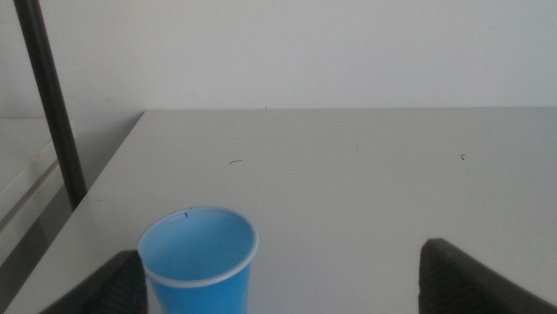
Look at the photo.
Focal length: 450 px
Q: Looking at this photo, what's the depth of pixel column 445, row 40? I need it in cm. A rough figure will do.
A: roughly 61 centimeters
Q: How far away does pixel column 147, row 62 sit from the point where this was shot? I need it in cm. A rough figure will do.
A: roughly 62 centimeters
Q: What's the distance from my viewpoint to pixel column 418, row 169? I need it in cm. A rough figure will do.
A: roughly 50 centimeters
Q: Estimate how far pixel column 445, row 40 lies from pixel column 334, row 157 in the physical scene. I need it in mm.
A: roughly 237 millimeters
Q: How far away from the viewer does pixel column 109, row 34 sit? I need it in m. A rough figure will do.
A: roughly 0.60 meters
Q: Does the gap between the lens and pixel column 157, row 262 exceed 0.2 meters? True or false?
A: true
